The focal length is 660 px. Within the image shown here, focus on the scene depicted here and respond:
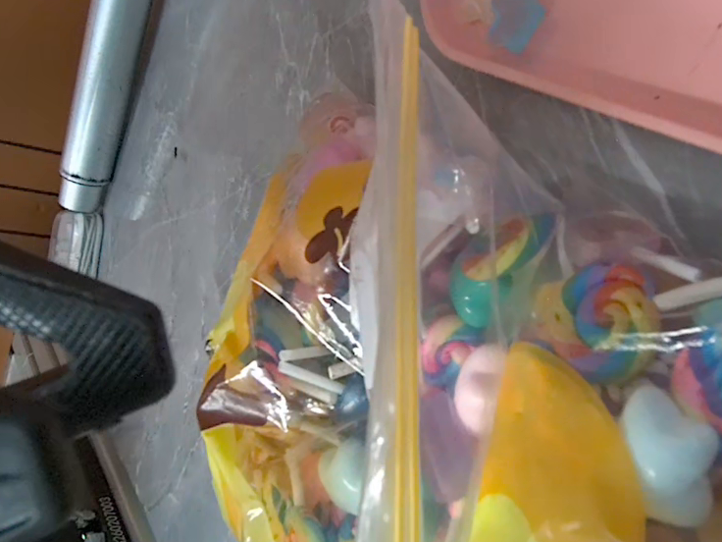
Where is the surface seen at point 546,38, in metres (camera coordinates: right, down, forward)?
(0.056, -0.064, 0.186)

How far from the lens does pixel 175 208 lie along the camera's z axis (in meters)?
0.40

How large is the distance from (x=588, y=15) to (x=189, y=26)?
11.82 inches

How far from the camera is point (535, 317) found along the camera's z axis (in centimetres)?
14.6

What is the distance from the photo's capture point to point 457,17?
0.21m

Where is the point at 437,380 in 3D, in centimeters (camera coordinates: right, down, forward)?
(1.9, 2.3, 15.2)

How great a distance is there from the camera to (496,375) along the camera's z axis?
0.479ft

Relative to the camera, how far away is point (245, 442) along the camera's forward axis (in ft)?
0.66

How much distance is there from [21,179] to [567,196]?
21.96 inches

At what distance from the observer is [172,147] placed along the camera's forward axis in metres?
0.42

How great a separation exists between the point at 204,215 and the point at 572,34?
240 mm

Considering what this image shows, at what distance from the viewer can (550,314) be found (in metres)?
0.14

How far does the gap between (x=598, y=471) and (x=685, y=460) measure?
0.053 feet

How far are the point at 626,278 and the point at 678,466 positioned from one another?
0.130 ft

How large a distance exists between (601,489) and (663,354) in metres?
0.03

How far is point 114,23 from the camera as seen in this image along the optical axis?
1.481 feet

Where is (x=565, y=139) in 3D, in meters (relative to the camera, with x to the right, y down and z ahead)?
(0.060, -0.035, 0.182)

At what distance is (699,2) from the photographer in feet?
0.49
